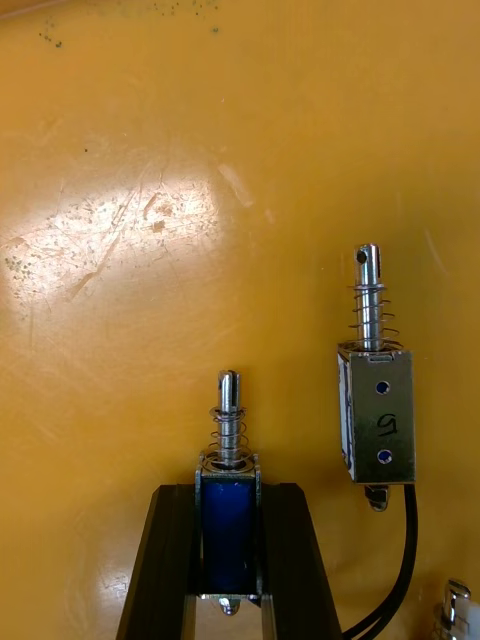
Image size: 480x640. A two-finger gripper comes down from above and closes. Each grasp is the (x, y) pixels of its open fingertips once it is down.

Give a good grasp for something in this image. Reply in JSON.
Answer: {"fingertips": [[289, 361], [445, 355]]}

